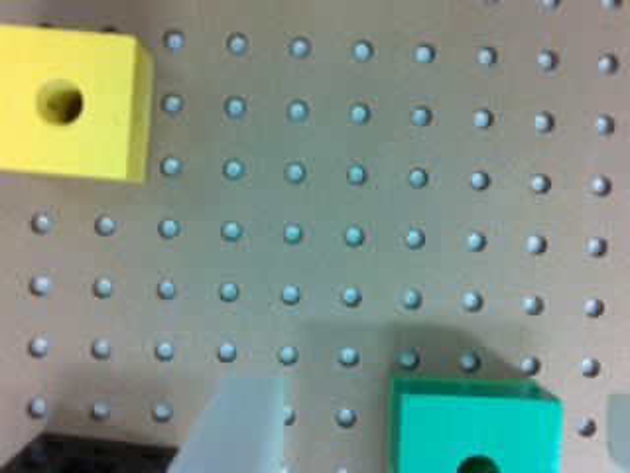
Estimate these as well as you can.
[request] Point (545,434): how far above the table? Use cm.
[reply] Its height is 3.2 cm.
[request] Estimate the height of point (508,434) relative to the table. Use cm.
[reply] Its height is 3.1 cm.
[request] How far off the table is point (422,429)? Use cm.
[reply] It's 3.2 cm up.
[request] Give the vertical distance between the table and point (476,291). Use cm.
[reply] Its height is 0.0 cm.
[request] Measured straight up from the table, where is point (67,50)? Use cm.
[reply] Its height is 2.9 cm.
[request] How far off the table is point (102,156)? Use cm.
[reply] Its height is 3.0 cm.
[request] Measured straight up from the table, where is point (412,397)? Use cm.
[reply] It's 3.1 cm up.
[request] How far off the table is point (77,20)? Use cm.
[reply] Its height is 0.0 cm.
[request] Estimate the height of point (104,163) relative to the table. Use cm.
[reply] It's 3.0 cm up.
